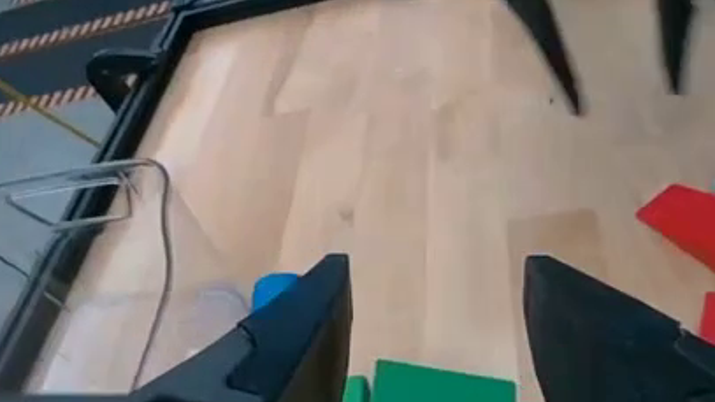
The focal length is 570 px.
depth from camera for point (406, 151)
Answer:
380 mm
How far back from the lens is point (522, 209)?
Answer:
320 mm
Less than 620 mm from the camera: is that where point (99, 237) is? Write 1 for yes and 0 for no.
Answer:
1
Which sits closer to the camera, point (664, 134) or point (324, 204), in this frame?
Answer:
Point (664, 134)
Assess if point (396, 253) is at a larger distance from the camera than point (218, 143). Write 1 for yes and 0 for no.
Answer:
0
